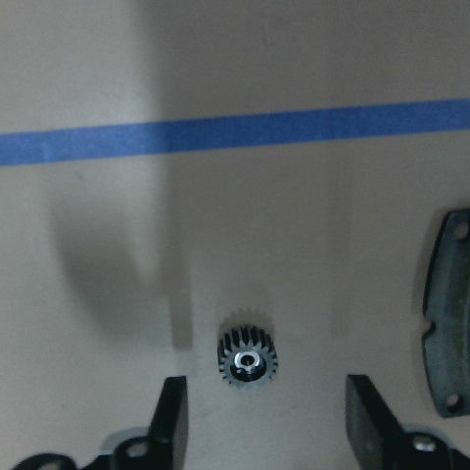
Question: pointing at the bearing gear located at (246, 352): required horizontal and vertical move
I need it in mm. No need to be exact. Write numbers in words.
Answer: left by seven millimetres, then up by fifteen millimetres

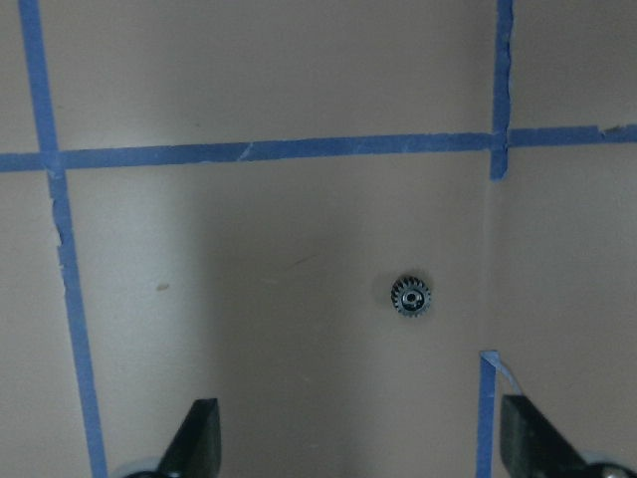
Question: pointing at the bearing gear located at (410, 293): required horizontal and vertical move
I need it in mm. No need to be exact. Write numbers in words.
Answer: right by thirty-eight millimetres, then up by sixteen millimetres

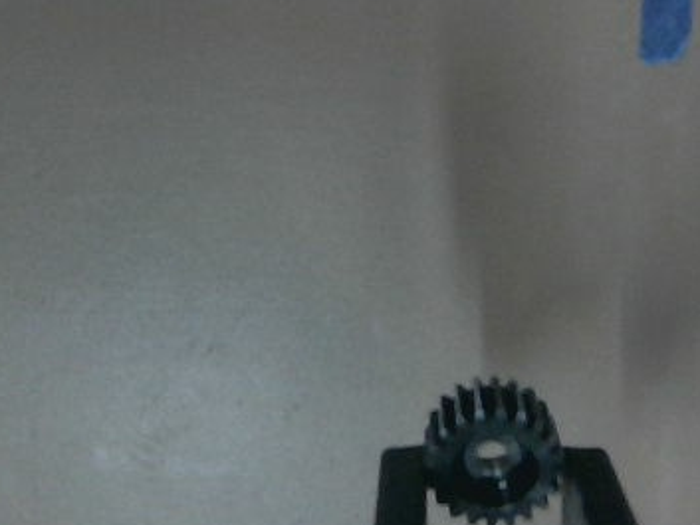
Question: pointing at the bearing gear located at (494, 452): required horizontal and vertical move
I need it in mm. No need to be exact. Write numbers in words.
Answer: right by zero millimetres, then up by seven millimetres

